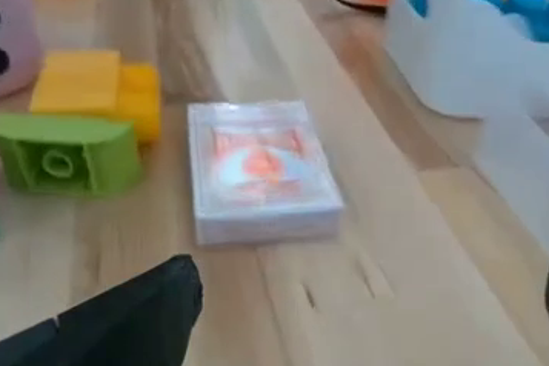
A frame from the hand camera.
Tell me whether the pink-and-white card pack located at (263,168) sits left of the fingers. yes
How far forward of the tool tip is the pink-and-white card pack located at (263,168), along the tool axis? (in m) 0.134m along the approach axis.
